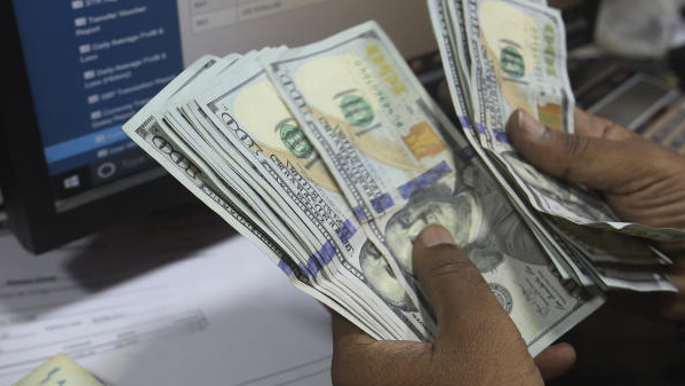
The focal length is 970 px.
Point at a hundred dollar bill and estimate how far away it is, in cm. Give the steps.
Pixel: (419, 173)
Opposite edges: (300, 49), (567, 329)
Span in the image = √((567 − 300)² + (329 − 49)²) = 387 px
Real span ≈ 15.3 cm
Depth = focal length × real span ÷ span in the image = 970 × 15.3 ÷ 387 = 38.3 cm
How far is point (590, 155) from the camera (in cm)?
39.4
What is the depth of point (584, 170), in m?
0.396
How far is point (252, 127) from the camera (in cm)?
35.3
